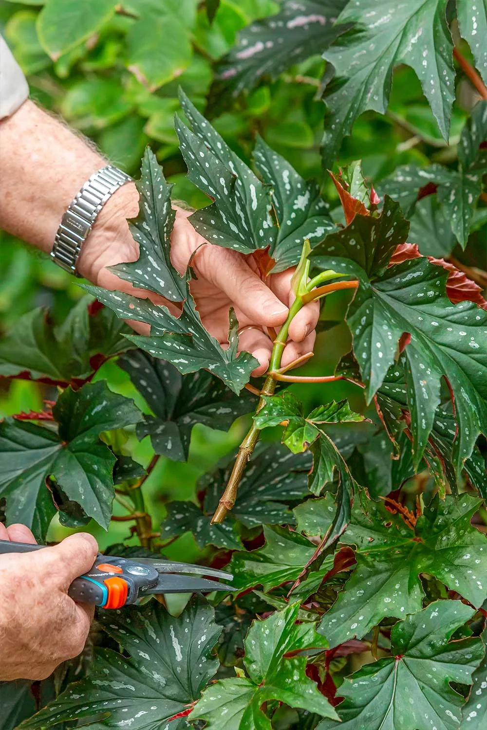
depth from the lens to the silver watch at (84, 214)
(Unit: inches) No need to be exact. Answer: 27 inches
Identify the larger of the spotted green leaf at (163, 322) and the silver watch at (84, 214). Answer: the spotted green leaf
